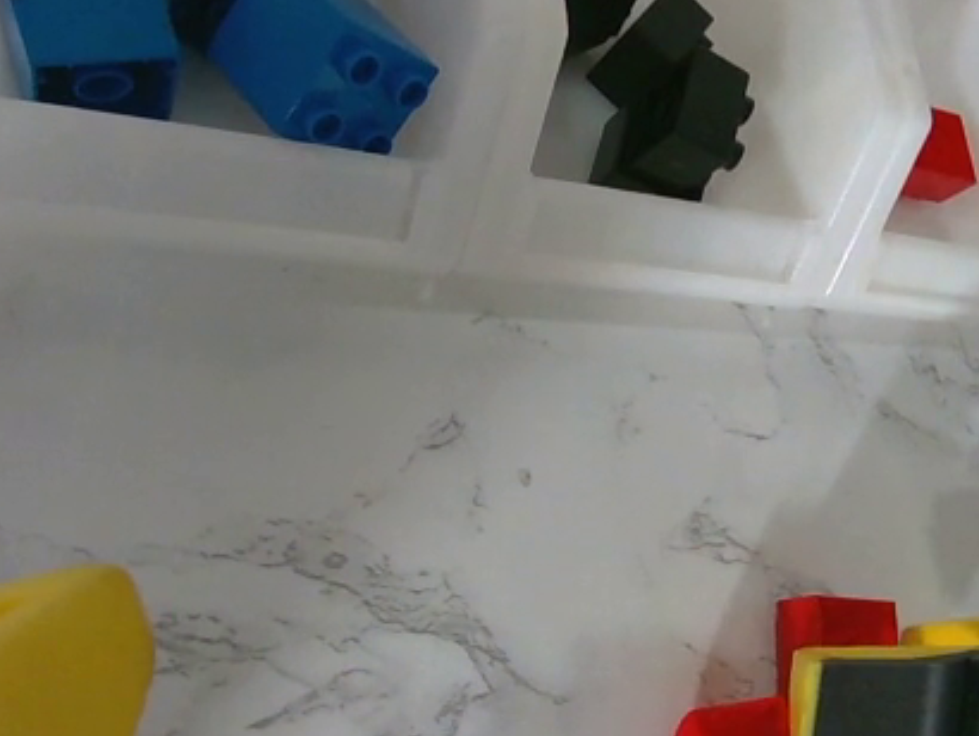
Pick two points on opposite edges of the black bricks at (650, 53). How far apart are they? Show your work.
Actual size ≈ 4.3 cm
Endpoints: (607, 98), (699, 5)
Size in the image = √((699 - 607)² + (98 - 5)²) = 131 px
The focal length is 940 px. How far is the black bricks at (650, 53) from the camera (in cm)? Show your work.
Depth = focal length · actual size / size in the image = 940 · 4.3 / 131 = 30.9 cm
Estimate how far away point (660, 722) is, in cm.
26.0
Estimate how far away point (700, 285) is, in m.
0.28
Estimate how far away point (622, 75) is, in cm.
30.6
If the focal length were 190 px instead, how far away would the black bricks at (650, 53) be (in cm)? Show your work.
Depth = focal length · actual size / size in the image = 190 · 4.3 / 131 = 6.2 cm
